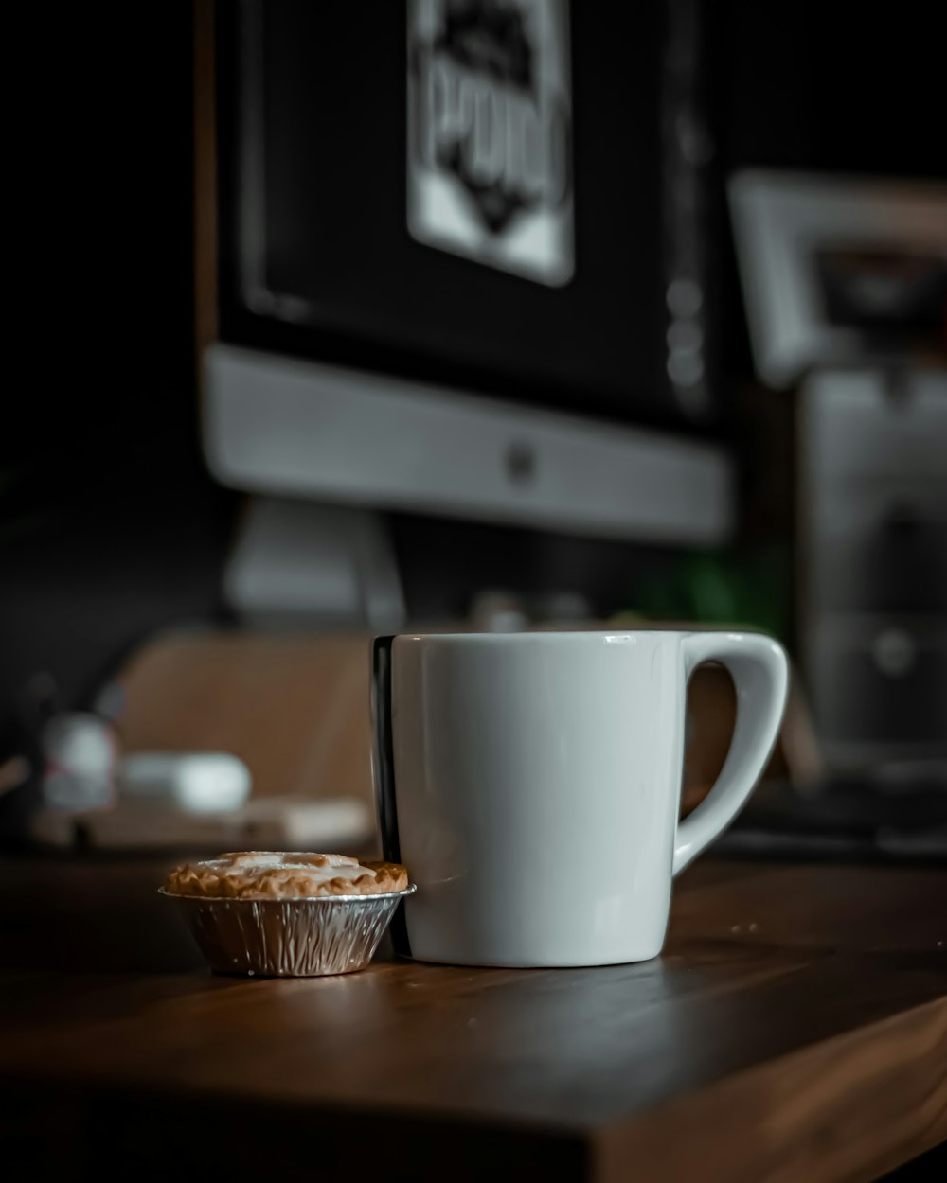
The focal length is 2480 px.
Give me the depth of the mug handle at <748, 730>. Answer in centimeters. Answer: 74 centimeters.
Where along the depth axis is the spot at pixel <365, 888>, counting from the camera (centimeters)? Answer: 67 centimeters.
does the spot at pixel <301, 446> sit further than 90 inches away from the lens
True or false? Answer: False.
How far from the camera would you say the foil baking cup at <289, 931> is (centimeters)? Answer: 66 centimeters.
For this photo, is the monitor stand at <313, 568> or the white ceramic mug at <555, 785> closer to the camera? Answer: The white ceramic mug.
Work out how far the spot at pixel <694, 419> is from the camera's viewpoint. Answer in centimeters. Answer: 200 centimeters.
